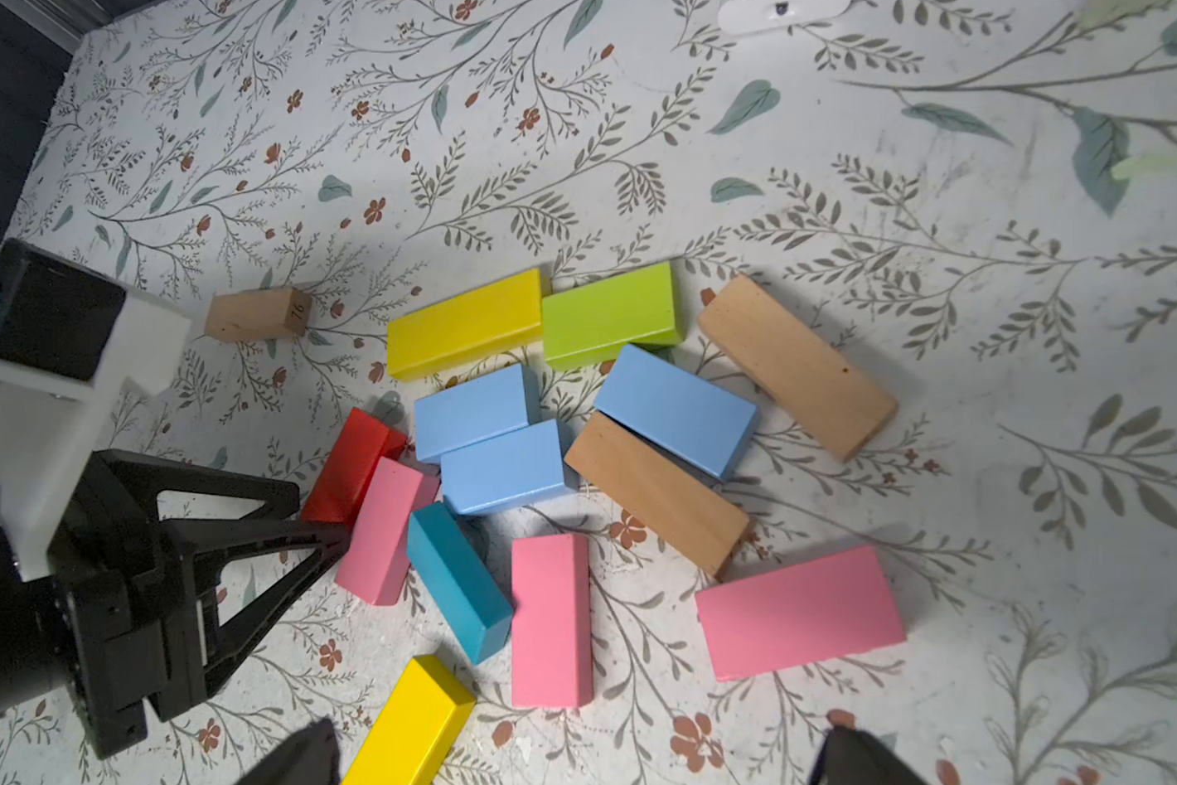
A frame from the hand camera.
With y measured upward from the image's bottom edge, is the y of the green block at (618, 312) less than the y of the yellow block at (408, 743)? Answer: no
Imagine wiping the image blank with a sideways stroke beginning at the right border. Does the yellow block at (408, 743) vanish ahead of the centre point? Answer: no
Which would a tape measure from the camera show a smaller reading for, the pink block at (811, 612) or the red block at (370, 443)? Answer: the pink block
If the aim is to nudge the pink block at (811, 612) so it ends up further from the green block at (618, 312), should the gripper contact the pink block at (811, 612) on its right or left side from the camera's perspective? Answer: left
Moving the red block at (370, 443) the least distance sideways to touch a side border, which border, left or right, would it touch? Answer: left
If x runs from the photo's left edge rightward, is the yellow block at (408, 743)'s x minus the pink block at (811, 612)'s x negative? Answer: yes
